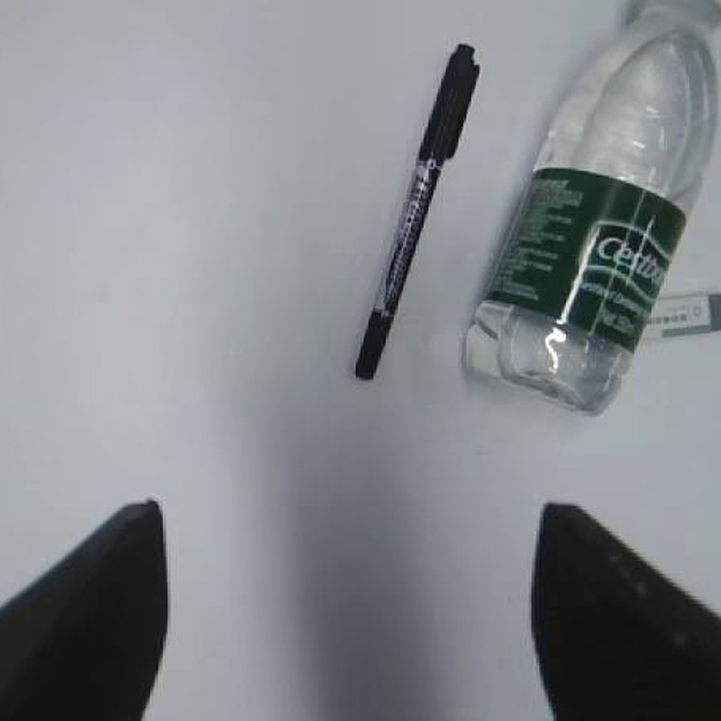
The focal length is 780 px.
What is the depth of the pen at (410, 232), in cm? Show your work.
Physical size: about 13.5 cm
Edges: (364, 378), (470, 46)
Apparent size = sqrt((470 - 364)^2 + (378 - 46)^2) = 349 px
Depth = focal length * physical size / apparent size = 780 * 13.5 / 349 = 30.2 cm
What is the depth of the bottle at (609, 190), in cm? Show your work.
Physical size: about 5.4 cm
Edges: (538, 162), (684, 219)
Apparent size = sqrt((684 - 538)^2 + (219 - 162)^2) = 157 px
Depth = focal length * physical size / apparent size = 780 * 5.4 / 157 = 26.8 cm
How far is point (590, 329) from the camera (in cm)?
26.9
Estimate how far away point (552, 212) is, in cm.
27.4
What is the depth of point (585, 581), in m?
0.097
